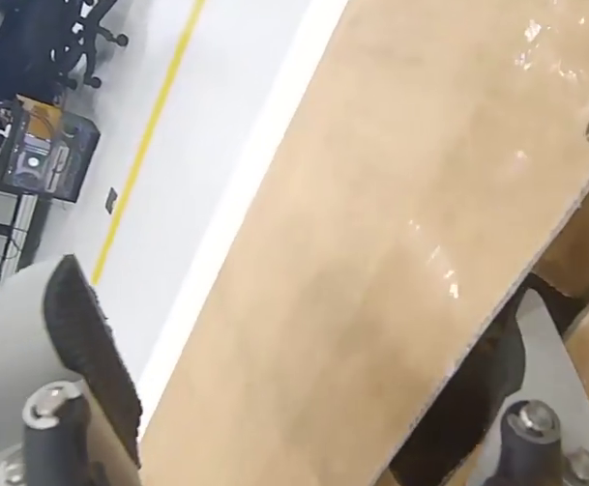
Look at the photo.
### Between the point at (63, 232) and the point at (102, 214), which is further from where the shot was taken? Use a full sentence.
Of the point at (102, 214) and the point at (63, 232), the one sitting further away is the point at (63, 232).

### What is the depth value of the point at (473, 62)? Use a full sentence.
The point at (473, 62) has a depth from the camera of 12 centimetres.

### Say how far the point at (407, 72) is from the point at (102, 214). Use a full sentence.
The point at (407, 72) and the point at (102, 214) are 250 centimetres apart.

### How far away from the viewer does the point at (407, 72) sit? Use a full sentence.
From the lens, the point at (407, 72) is about 14 centimetres away.

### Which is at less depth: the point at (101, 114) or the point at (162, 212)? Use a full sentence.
Between the point at (101, 114) and the point at (162, 212), the one closer to the camera is the point at (162, 212).

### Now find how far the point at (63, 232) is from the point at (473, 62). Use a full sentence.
The direct distance between the point at (473, 62) and the point at (63, 232) works out to 306 centimetres.

